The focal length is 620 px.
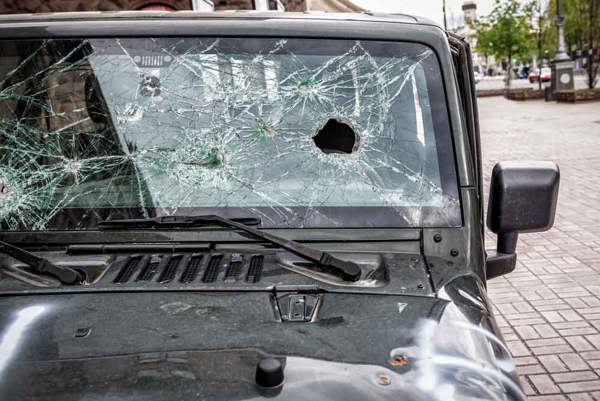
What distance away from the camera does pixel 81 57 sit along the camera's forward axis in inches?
84.3

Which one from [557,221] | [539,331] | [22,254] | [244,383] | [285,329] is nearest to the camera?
[244,383]

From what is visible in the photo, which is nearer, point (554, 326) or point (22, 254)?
point (22, 254)

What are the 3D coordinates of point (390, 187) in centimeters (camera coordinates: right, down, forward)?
(30, -4, 209)

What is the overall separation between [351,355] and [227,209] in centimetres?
81

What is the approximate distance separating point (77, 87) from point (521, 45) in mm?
37527

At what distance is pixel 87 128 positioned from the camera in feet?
7.10

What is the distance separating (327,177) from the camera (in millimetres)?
2104

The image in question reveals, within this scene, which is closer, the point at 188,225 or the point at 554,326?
the point at 188,225

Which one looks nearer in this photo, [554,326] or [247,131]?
[247,131]

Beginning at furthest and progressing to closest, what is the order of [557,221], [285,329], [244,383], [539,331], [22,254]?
[557,221] → [539,331] → [22,254] → [285,329] → [244,383]

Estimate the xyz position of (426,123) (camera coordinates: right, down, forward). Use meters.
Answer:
(0.42, -0.26, 2.10)

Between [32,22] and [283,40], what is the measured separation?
0.86m

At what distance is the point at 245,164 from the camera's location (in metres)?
2.12

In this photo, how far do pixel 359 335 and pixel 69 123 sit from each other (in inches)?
51.5

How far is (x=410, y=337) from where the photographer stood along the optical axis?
4.77 feet

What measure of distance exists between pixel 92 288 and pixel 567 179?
9.92 meters

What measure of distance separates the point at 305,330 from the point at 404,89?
39.4 inches

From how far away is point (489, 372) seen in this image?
1377 millimetres

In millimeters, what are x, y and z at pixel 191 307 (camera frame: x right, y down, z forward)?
(-280, 277, 1611)

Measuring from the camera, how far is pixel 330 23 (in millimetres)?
2129

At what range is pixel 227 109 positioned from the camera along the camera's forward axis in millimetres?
2152

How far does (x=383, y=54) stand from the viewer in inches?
84.3
